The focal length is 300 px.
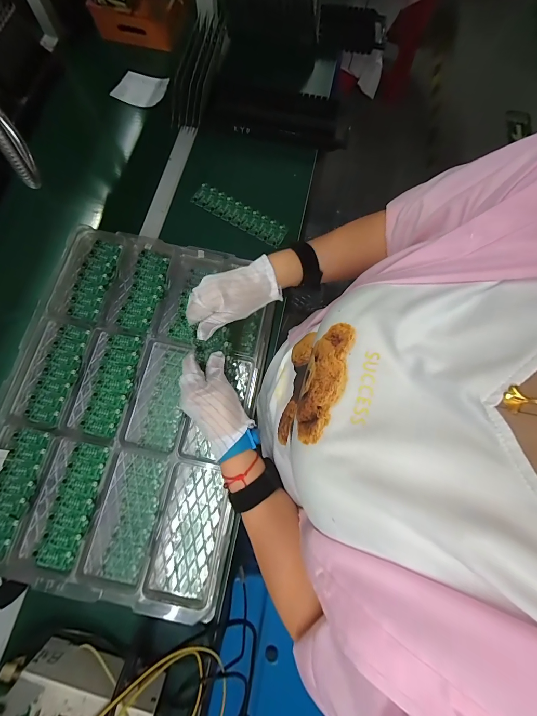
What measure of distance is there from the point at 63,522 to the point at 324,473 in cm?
45.0

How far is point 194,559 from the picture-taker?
1.561 feet

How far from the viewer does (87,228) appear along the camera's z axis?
1.727 feet

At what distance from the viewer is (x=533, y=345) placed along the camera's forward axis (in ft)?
0.532

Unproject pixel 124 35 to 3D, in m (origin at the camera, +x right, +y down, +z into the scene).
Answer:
(-0.397, -0.889, 0.669)

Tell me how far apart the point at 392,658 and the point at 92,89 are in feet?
4.180

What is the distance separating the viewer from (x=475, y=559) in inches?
6.02

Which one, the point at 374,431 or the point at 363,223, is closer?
the point at 374,431

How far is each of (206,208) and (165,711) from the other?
0.839 meters

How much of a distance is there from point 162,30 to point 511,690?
1.203m

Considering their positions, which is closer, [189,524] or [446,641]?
[446,641]

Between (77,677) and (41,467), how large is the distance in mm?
272

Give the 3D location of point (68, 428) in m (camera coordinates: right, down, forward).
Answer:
(-0.322, 0.105, 0.478)

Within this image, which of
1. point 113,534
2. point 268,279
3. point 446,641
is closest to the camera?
point 446,641

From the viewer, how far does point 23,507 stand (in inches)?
18.08

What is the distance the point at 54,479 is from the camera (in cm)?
47.8

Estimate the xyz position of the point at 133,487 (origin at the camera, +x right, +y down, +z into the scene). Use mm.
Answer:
(-216, 196, 491)

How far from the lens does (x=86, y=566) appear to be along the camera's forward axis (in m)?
0.464

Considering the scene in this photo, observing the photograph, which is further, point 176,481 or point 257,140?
point 257,140

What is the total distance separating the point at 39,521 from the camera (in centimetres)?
45.9

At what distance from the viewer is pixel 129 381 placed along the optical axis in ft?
1.632

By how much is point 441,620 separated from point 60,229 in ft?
3.050

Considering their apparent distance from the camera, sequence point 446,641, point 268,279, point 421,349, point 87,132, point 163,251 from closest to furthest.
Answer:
point 446,641
point 421,349
point 268,279
point 163,251
point 87,132
